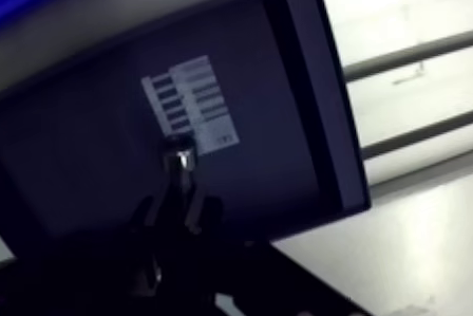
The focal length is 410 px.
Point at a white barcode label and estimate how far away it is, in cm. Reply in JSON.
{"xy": [183, 90], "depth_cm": 19.7}
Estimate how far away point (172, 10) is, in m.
0.183
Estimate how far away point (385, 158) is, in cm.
23.4
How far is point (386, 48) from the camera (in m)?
0.200
